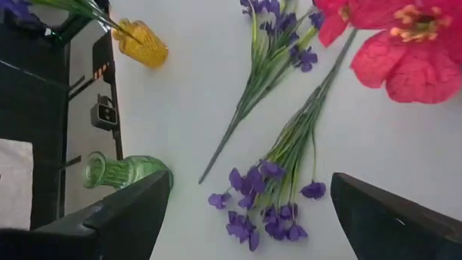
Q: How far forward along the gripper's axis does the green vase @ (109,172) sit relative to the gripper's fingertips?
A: 7.7 inches
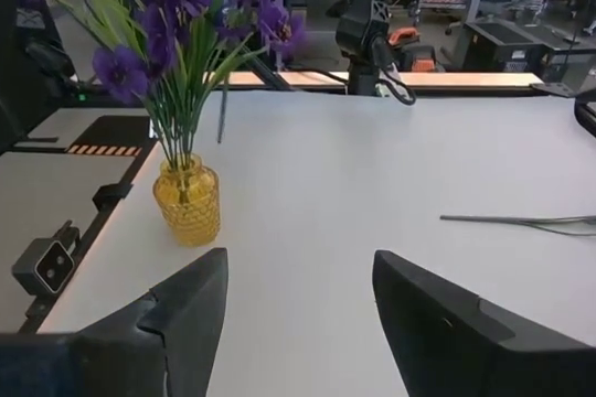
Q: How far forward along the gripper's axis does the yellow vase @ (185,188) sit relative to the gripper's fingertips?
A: 10.8 inches
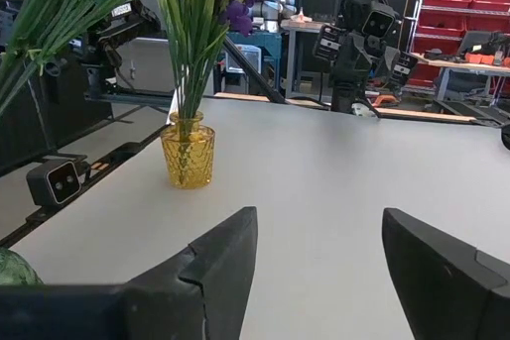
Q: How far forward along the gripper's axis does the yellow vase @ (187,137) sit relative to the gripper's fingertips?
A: 12.7 inches
